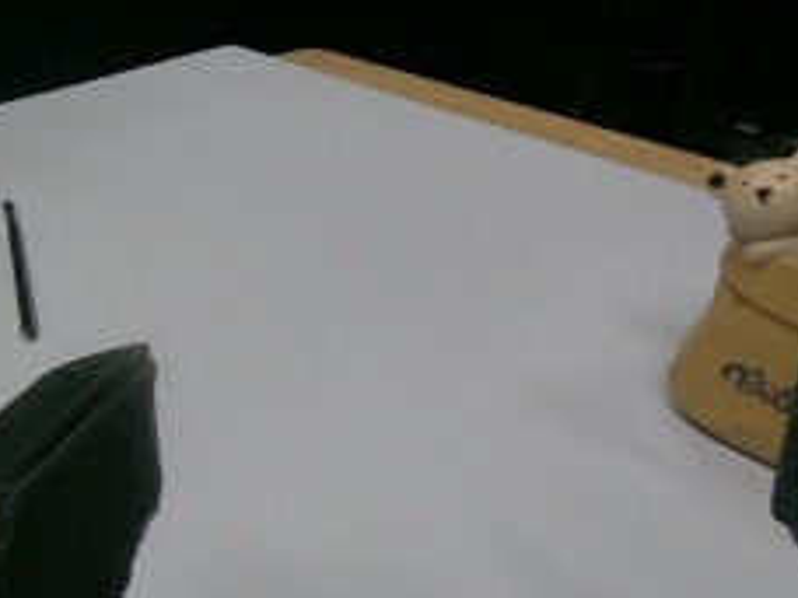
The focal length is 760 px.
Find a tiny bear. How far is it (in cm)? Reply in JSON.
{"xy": [771, 190], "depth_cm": 22.8}
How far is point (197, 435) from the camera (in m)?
0.288
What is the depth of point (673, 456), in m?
0.275
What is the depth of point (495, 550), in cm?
24.3
